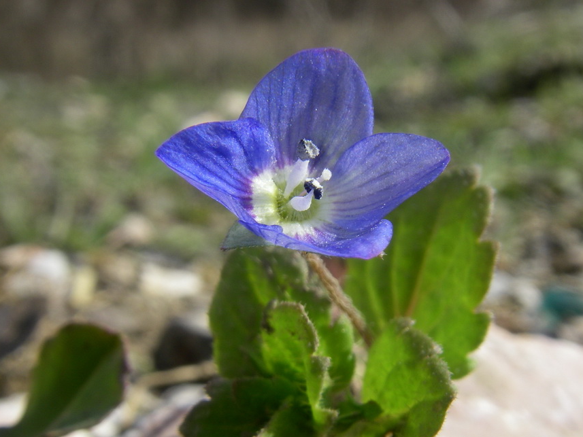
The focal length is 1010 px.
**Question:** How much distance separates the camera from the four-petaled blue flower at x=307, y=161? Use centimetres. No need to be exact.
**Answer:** Looks like 4 centimetres.

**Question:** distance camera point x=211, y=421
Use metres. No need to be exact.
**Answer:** Point x=211, y=421 sits about 0.04 metres away.

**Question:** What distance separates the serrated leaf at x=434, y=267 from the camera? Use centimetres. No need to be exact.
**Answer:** 4 centimetres or so.

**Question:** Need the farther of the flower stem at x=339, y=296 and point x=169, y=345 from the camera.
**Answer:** That would be point x=169, y=345.

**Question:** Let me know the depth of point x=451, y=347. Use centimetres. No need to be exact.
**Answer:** I'd say 4 centimetres.

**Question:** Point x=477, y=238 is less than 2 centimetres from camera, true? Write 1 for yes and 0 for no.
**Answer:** 0

